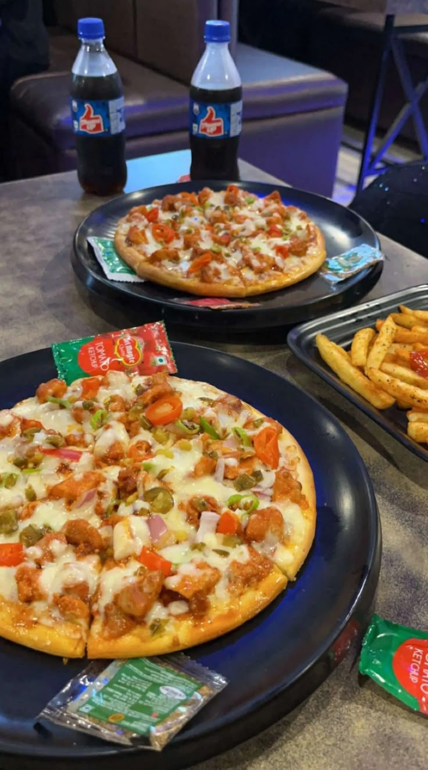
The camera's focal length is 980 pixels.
Which is closer: the black round plate at pixel column 263, row 305, the cola bottle at pixel column 97, row 114? Tell me briefly.

Should be the black round plate.

The cola bottle at pixel column 97, row 114 less wide than 0.03m? (Y/N)

N

What's the end-to-end length of the cola bottle at pixel column 97, row 114 in m? Tell me briefly.

Estimated 0.185m.

Camera distance of the large pizza at pixel column 221, row 242 in m? Tell me briefly.

Depth: 0.962m.

